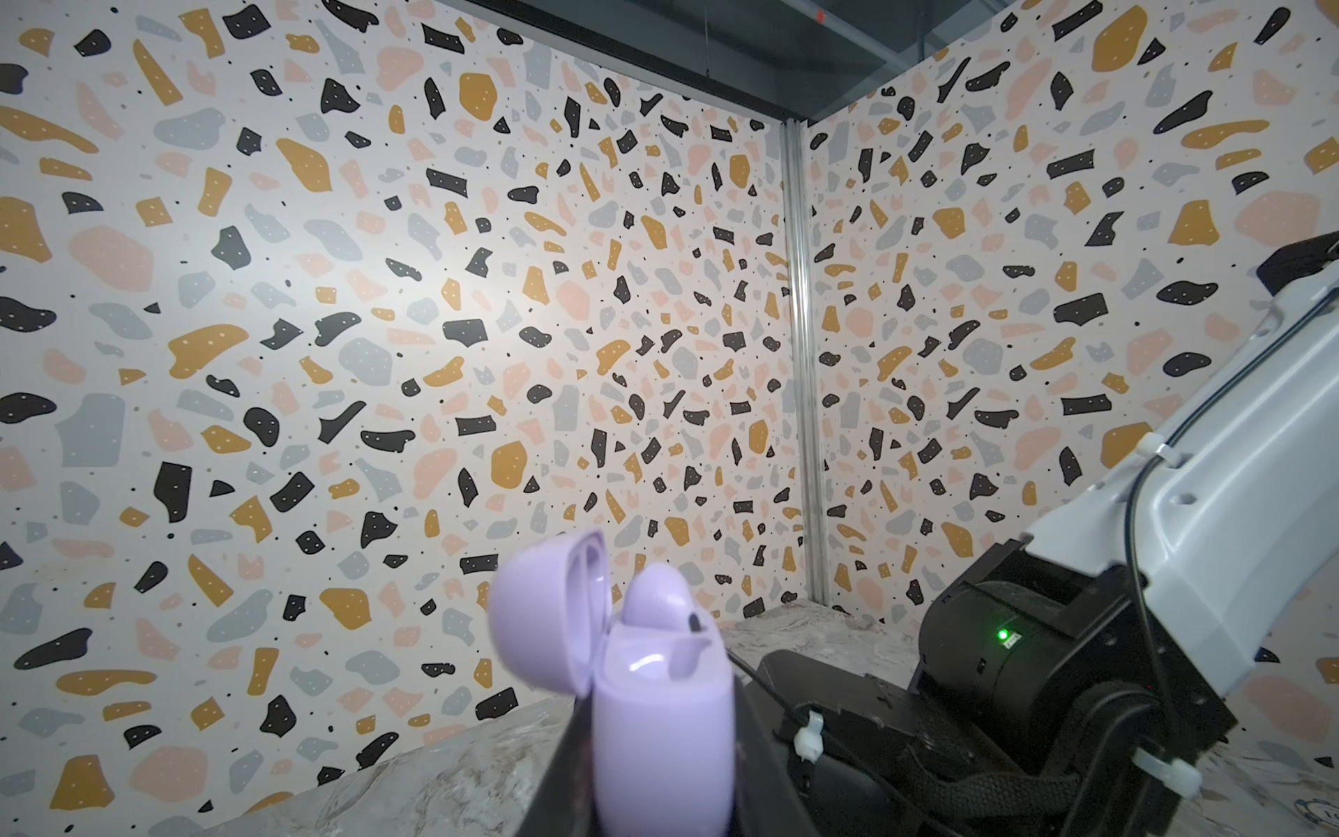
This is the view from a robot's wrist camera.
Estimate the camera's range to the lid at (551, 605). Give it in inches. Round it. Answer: 3 in
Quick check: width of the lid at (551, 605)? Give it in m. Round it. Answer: 0.02 m
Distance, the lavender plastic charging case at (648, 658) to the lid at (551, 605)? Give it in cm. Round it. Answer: 2 cm
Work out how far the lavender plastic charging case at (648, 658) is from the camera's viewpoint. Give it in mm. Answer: 79 mm
